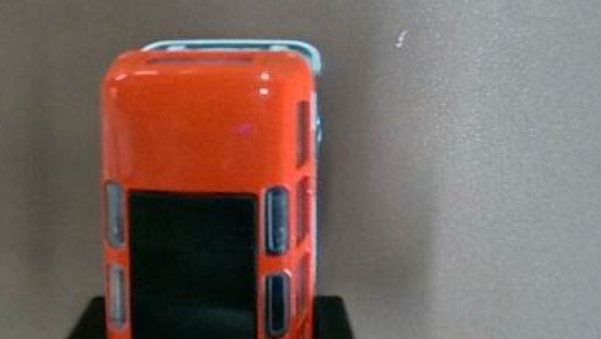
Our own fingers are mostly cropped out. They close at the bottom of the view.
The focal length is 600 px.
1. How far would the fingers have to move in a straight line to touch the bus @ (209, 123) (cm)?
6.9 cm
